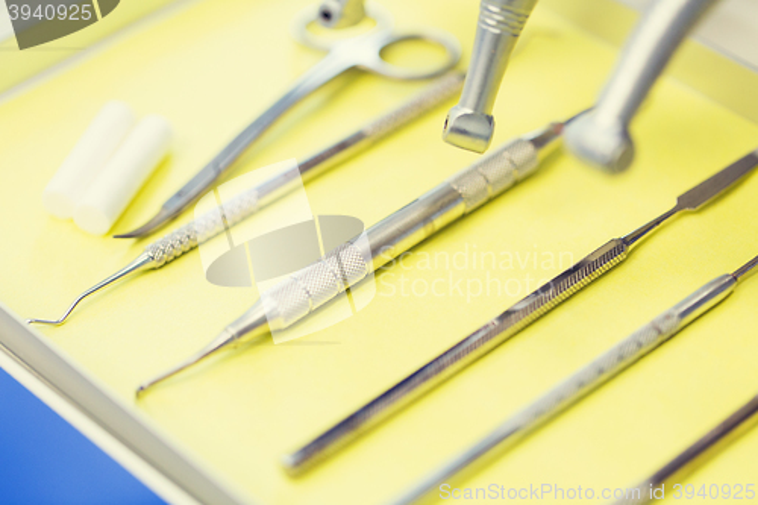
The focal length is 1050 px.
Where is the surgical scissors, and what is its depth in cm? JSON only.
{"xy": [306, 85], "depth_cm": 31.2}
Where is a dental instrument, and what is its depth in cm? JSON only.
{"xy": [273, 187], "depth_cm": 28.7}
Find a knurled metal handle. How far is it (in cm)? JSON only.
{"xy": [464, 354], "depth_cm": 25.0}
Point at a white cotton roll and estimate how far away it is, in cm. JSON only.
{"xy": [123, 175], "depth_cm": 28.5}
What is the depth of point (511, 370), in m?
0.252
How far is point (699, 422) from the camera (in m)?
0.244
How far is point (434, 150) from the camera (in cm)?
30.3
